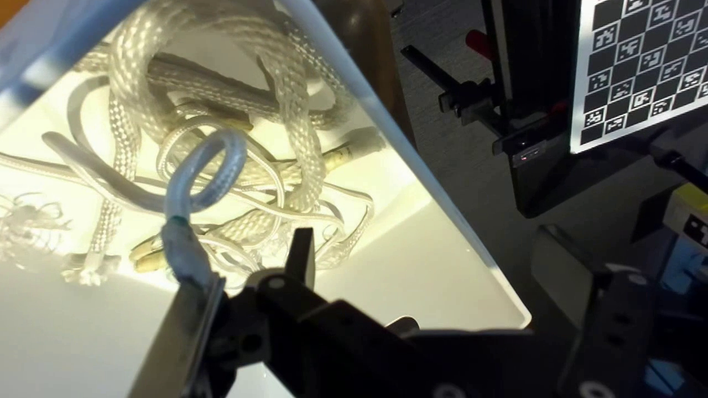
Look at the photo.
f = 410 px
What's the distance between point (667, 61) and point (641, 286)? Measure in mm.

301

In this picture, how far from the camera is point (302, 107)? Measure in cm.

29.0

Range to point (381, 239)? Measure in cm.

43.8

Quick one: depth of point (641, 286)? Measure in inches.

4.5

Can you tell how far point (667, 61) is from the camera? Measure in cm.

32.3

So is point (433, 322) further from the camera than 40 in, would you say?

No

